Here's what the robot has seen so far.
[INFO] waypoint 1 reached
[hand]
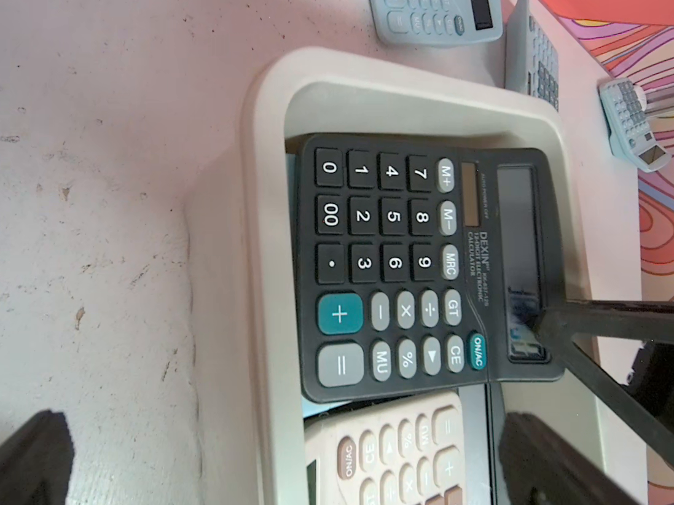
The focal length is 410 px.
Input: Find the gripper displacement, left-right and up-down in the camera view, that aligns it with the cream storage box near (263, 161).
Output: Just 1.6 cm to the left and 3.3 cm up.
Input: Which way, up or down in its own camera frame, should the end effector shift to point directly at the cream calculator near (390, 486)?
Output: It's down.
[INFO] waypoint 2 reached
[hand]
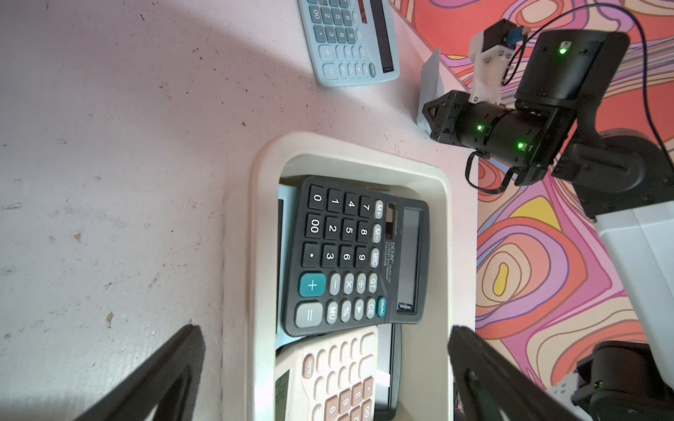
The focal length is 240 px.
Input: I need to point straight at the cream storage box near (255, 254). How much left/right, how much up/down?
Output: The offset is 4.0 cm to the left and 1.8 cm up.
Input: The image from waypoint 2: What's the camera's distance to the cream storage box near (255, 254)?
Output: Roughly 11.3 cm from the viewpoint.
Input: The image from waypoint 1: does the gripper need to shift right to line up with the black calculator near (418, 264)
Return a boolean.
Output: True
